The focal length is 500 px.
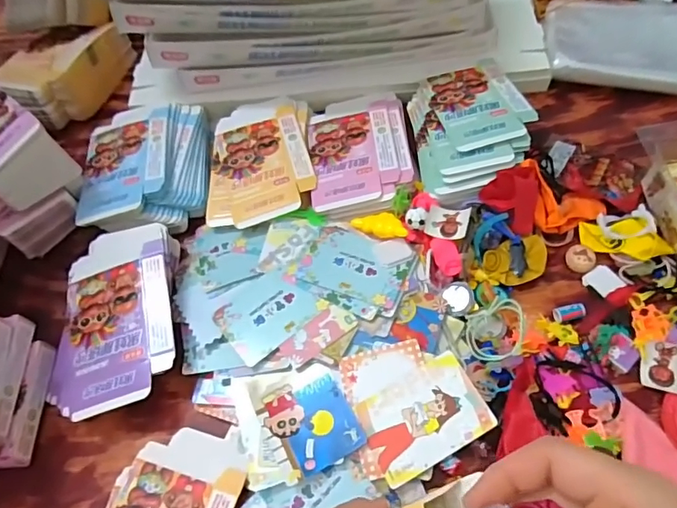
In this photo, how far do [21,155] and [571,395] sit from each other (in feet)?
1.539

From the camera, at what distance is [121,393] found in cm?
37.7

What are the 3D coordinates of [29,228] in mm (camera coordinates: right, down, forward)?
(-274, -23, 455)

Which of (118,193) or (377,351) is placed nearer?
(377,351)

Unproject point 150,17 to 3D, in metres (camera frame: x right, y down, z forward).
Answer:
(-0.178, -0.225, 0.483)

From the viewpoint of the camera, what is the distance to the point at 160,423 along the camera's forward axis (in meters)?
0.401

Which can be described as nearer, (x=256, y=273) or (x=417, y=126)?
(x=256, y=273)

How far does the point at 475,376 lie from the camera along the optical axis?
0.365 meters

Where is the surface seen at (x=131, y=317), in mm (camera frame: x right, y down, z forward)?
(-165, 51, 406)

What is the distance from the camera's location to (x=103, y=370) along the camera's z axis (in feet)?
1.277

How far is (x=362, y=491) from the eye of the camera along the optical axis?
34.1 centimetres

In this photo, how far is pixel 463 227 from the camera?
42.0 centimetres

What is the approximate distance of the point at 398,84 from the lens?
52.7 cm

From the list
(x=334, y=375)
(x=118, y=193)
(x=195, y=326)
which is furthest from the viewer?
(x=118, y=193)

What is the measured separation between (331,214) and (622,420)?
0.281 meters

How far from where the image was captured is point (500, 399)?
0.358 m

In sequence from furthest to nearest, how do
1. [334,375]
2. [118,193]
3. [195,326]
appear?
1. [118,193]
2. [195,326]
3. [334,375]

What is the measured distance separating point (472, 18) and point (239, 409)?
412mm

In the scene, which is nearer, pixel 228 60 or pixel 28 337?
pixel 28 337

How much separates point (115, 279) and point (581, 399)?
1.245 feet

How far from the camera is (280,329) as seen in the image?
0.397 m

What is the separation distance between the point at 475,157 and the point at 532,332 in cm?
15.5

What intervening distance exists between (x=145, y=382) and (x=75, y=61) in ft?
1.268
